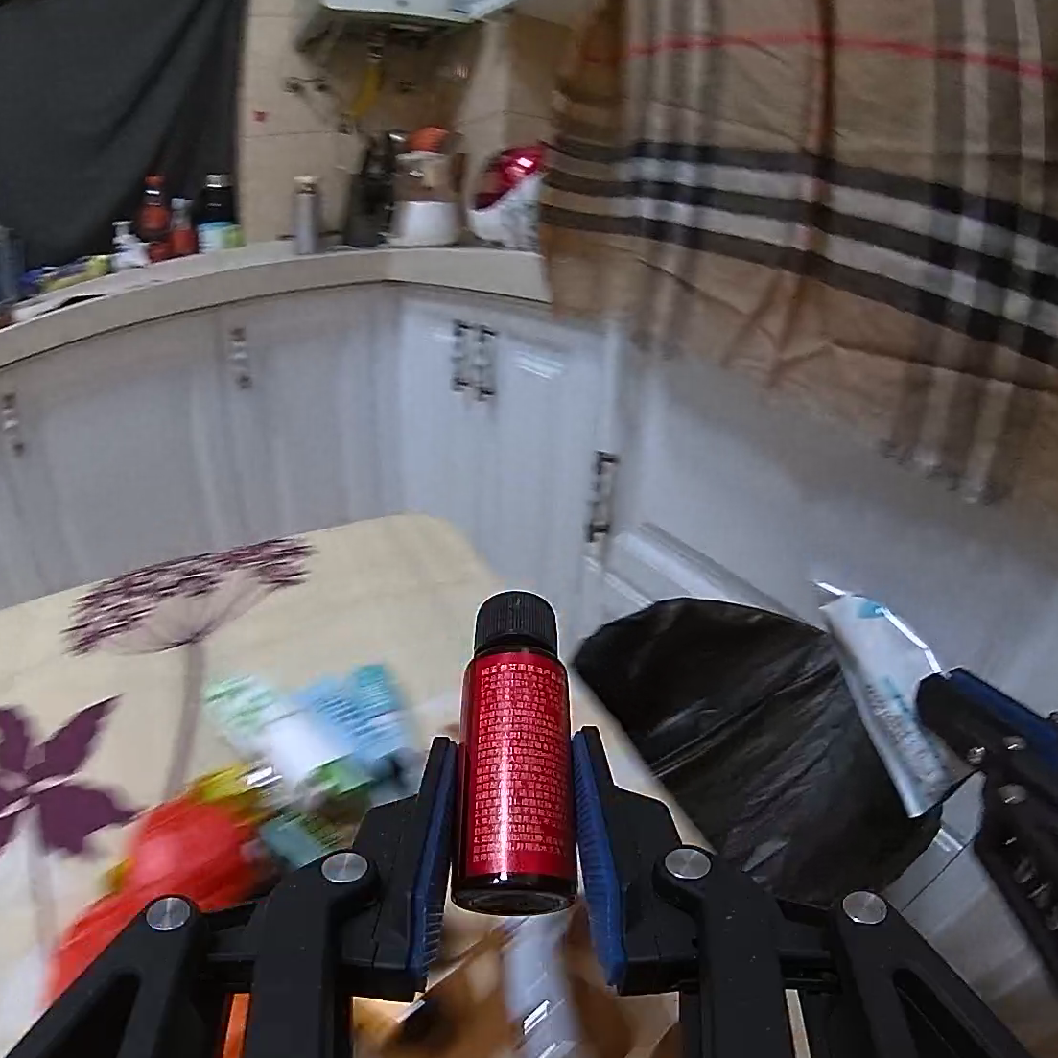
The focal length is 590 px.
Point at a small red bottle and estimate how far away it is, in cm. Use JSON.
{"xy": [516, 771], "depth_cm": 10.5}
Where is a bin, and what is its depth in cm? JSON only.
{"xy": [756, 733], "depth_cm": 43.9}
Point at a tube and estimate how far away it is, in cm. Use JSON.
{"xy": [885, 704], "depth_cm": 17.0}
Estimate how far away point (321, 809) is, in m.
0.19
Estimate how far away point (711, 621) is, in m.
0.46
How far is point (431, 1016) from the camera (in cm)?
15.0
